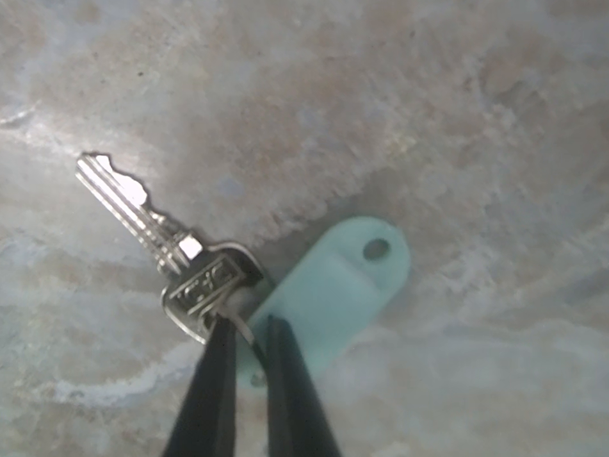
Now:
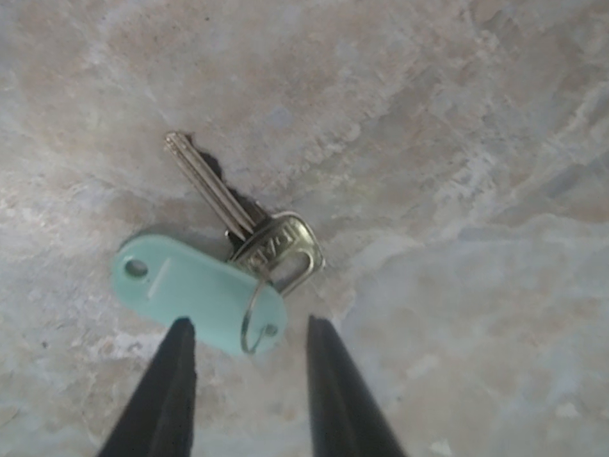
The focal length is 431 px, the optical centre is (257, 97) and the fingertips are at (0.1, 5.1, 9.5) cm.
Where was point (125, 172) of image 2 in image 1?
[57, 230]
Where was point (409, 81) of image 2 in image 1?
[391, 159]
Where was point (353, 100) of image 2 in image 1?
[319, 175]
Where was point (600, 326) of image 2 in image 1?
out of view
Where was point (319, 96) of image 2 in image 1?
[277, 168]
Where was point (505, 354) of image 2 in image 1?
[490, 454]
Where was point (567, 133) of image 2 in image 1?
[599, 233]
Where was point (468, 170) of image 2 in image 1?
[461, 264]
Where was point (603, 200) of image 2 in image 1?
out of view
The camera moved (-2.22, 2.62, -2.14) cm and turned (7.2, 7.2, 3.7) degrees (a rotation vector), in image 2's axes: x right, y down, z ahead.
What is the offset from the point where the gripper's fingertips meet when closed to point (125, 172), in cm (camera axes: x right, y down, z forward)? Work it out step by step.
In image 1: (57, 230)
Lens distortion: small
Without the rotation = (57, 230) rotated by (-7.2, -7.2, -3.7) degrees = (-14, 321)
Disparity in y = 321 - 172 = 149 px
Pixels from centre = 321 - 97 = 224 px
Depth = (focal length · move down - pixels from centre · move ahead) / disparity = (431 · 2.62 - 224 · (-2.14)) / 149 = (1129.22 - (-479.36)) / 149 = 1608.58 / 149 = 10.8 cm
Right of the camera ≈ -3.3 cm
Down from the camera ≈ 1.7 cm
From the fingertips = (right, down, depth) - fingertips = (-3.3, 1.7, 10.8) - (0.1, 5.1, 9.5) = (-3.4, -3.4, 1.3) cm
Between the fingers? no
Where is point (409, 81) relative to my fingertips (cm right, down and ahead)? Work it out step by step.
In image 1: (391, 159)
Lens distortion: small
Without the rotation = (391, 159) rotated by (-7.2, -7.2, -3.7) degrees = (341, 206)
Disparity in y = 206 - 81 = 125 px
Pixels from centre = 206 - 97 = 109 px
Depth = (focal length · move down - pixels from centre · move ahead) / disparity = (431 · 2.62 - 109 · (-2.14)) / 125 = (1129.22 - (-233.26)) / 125 = 1362.48 / 125 = 10.9 cm
Right of the camera = (x - centre x) · depth / focal length = (409 - 257) · 10.9 / 431 = 3.8 cm
Down from the camera = (y - centre y) · depth / focal length = (81 - 97) · 10.9 / 431 = -0.4 cm
From the fingertips = (right, down, depth) - fingertips = (3.8, -0.4, 10.9) - (0.1, 5.1, 9.5) = (3.7, -5.5, 1.4) cm
Between the fingers? no
